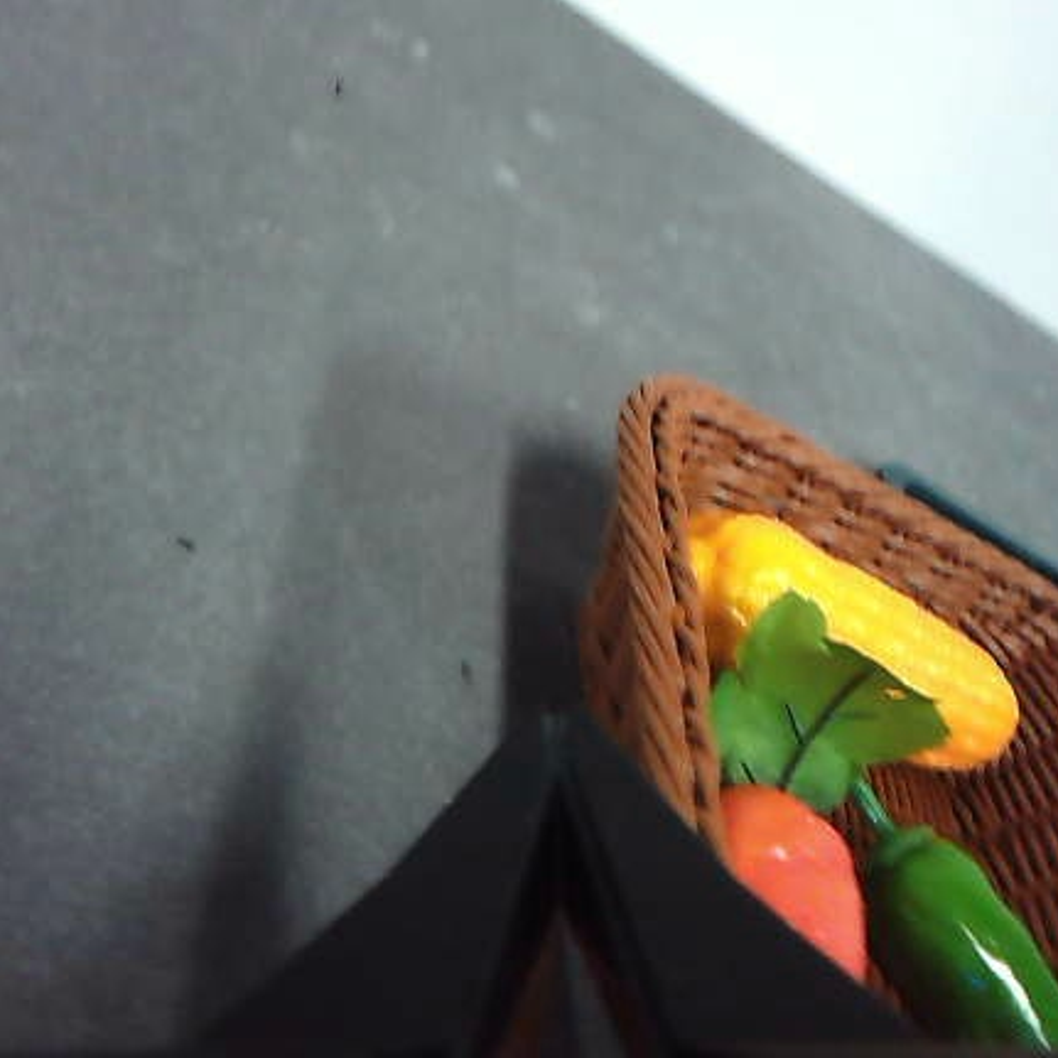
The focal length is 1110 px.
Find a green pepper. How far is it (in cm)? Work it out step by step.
Pixel: (946, 941)
Endpoints: (888, 978), (1000, 898)
Apparent size = sqrt((1000 - 888)^2 + (978 - 898)^2) = 138 px
True size ≈ 3.3 cm
Depth = focal length * true size / apparent size = 1110 * 3.3 / 138 = 26.5 cm
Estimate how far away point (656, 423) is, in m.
0.283
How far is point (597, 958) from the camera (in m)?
0.091
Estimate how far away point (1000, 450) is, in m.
0.634
